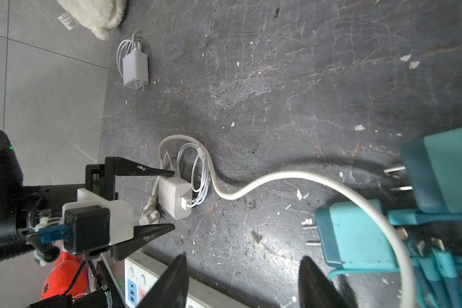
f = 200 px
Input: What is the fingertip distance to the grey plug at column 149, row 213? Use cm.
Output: 29.0
